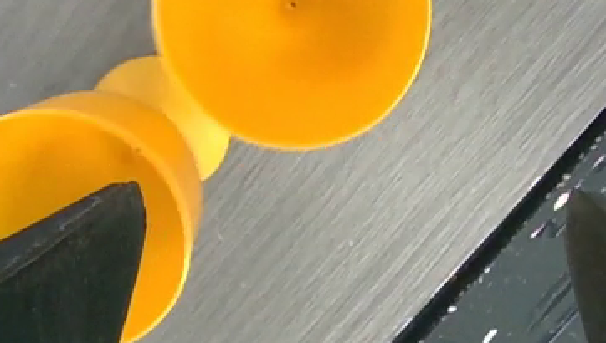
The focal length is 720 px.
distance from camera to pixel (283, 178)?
It's roughly 399 mm from the lens.
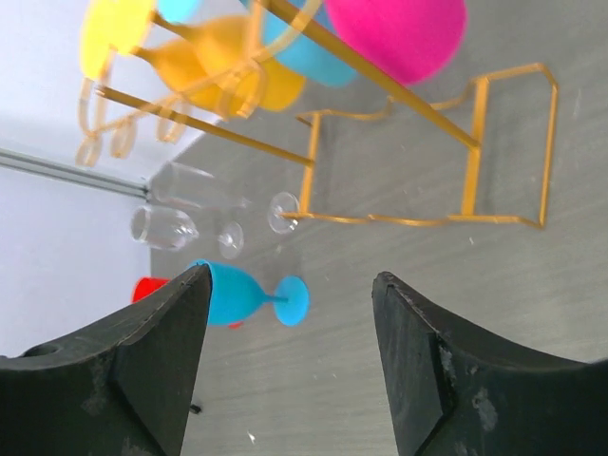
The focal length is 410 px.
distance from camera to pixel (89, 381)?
It's roughly 63 mm from the lens.
